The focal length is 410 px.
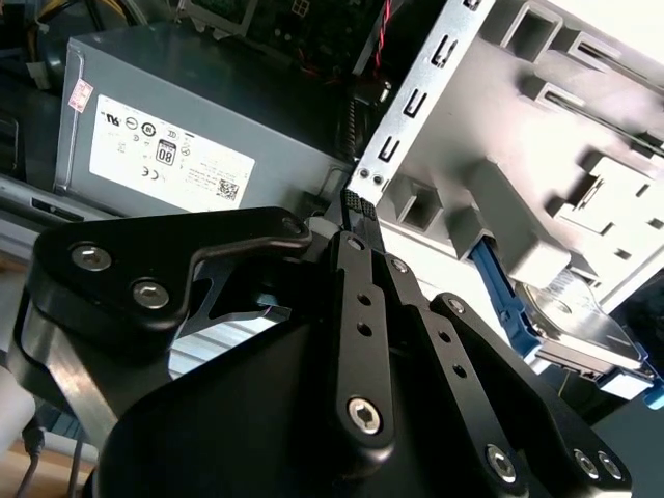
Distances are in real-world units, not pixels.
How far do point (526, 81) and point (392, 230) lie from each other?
6.73 inches

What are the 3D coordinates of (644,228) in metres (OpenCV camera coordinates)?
(0.304, -0.017, 0.393)

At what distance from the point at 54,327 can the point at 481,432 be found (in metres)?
0.076

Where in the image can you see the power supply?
(206,114)

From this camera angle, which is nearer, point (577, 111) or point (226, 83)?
point (226, 83)

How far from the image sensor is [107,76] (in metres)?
0.186

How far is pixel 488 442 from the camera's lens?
6.8cm

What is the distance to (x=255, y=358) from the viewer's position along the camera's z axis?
0.074 m

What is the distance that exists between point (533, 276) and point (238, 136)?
7.52 inches

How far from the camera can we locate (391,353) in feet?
0.308

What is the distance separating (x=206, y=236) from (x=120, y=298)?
0.095ft

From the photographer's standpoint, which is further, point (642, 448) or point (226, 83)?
point (642, 448)

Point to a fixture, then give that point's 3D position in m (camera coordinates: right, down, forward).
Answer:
[488, 198], at (0.126, -0.039, 0.328)

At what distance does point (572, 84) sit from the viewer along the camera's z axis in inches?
12.61

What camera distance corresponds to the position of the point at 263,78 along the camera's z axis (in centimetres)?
25.9

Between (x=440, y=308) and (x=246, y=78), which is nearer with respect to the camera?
(x=440, y=308)

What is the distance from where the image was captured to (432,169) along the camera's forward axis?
1.198ft

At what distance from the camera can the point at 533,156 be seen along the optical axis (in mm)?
353

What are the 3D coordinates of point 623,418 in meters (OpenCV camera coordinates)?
(1.302, 0.765, 1.806)
